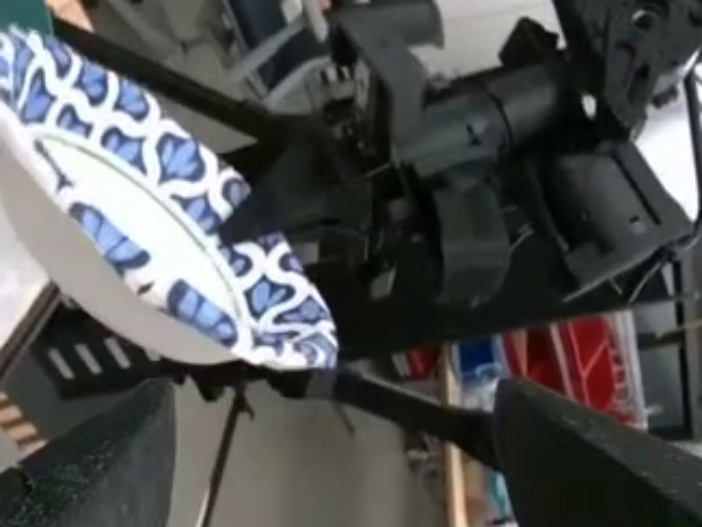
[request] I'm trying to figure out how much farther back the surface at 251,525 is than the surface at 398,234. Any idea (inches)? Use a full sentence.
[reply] Along the optical axis, the surface at 251,525 is offset behind the surface at 398,234 by 108.4in.
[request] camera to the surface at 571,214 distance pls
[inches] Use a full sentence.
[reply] From where the picture was taken, the surface at 571,214 is about 15.4in away.
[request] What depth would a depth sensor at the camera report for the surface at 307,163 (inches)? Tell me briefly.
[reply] From the lens, the surface at 307,163 is about 14.8in away.
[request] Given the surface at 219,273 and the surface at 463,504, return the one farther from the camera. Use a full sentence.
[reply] Seen from the camera, of the surface at 219,273 and the surface at 463,504 the further one is the surface at 463,504.
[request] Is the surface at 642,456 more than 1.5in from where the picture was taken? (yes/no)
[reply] yes
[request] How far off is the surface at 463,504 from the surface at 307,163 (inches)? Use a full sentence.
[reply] The distance from the surface at 307,163 to the surface at 463,504 is 110.4in.
